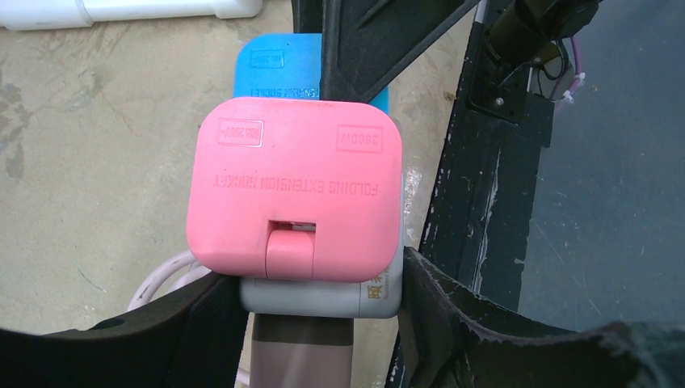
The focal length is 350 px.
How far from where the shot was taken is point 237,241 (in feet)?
0.332

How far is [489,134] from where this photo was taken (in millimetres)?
398

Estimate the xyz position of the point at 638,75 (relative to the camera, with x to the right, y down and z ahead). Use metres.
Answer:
(0.401, -0.167, 0.473)

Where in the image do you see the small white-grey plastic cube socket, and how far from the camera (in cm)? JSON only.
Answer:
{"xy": [323, 297], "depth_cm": 11.6}

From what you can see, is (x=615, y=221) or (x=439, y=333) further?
(x=615, y=221)

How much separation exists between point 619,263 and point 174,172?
0.484 m

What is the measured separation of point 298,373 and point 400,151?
0.089m

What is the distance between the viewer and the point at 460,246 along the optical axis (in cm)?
35.7

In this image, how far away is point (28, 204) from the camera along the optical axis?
0.292 metres

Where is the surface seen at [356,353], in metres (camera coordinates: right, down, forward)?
(0.008, 0.141, 0.313)

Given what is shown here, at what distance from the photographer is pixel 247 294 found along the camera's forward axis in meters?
0.116

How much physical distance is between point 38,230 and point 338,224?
1.042ft

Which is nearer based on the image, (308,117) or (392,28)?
(308,117)

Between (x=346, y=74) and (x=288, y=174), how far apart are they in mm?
49

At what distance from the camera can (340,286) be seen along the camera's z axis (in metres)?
0.116

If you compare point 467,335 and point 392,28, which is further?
point 392,28

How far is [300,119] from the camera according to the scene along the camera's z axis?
108mm

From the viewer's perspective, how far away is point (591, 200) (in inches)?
15.81
